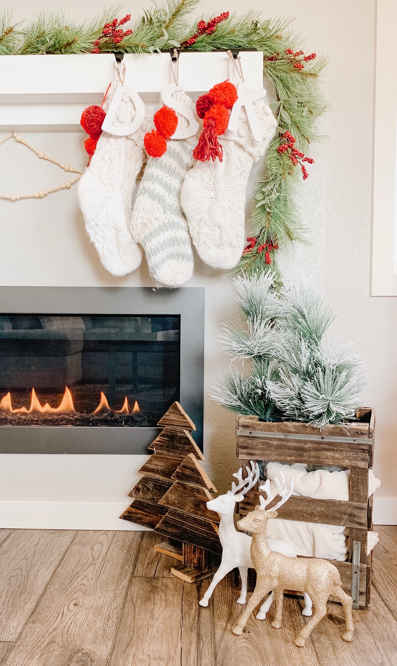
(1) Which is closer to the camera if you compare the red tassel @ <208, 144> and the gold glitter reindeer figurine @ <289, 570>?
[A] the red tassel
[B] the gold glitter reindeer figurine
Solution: [B]
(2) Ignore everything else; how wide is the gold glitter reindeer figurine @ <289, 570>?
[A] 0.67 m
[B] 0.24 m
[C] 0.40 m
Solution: [B]
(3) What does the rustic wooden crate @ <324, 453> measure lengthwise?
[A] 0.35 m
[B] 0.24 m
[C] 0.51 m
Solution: [C]
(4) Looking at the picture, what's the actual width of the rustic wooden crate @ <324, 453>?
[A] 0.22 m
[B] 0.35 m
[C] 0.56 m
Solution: [B]
